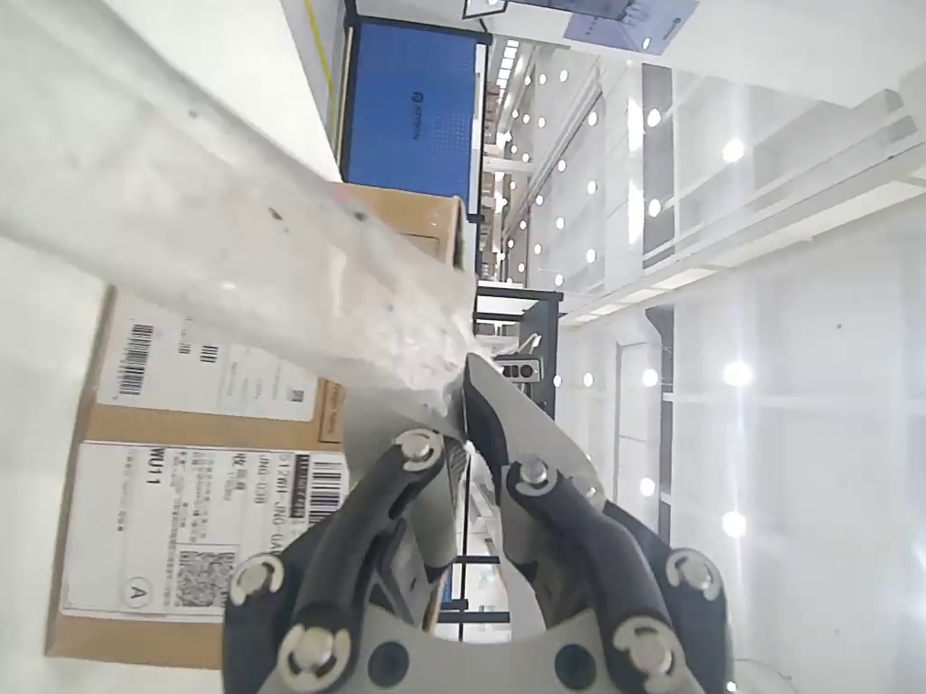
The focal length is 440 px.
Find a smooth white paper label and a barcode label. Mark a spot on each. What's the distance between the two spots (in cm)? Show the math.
Smooth white paper label: at (162, 520), depth ≈ 18.6 cm
Barcode label: at (133, 367), depth ≈ 19.3 cm
Gap in the image plane ≈ 7.0 cm
Depth gap = 19.3 - 18.6 = 0.7 cm
Total distance = sqrt(gap in the image plane^2 + depth gap^2) = sqrt(7.0^2 + 0.7^2) = 7.0 cm
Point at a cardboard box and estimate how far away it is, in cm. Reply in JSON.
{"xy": [206, 453], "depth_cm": 19.4}
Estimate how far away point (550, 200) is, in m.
6.394
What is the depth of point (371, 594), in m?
0.071
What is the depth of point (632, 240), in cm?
549.5
